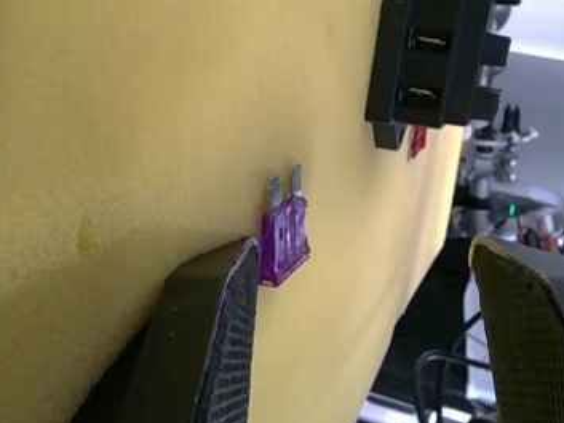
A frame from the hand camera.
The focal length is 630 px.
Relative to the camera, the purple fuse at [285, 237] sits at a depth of 12.3 cm.
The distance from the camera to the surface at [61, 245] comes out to 6.5 cm.
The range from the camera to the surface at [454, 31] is 17.6 cm.
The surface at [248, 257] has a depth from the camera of 9.3 cm.
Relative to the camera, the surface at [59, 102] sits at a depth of 6.2 cm.
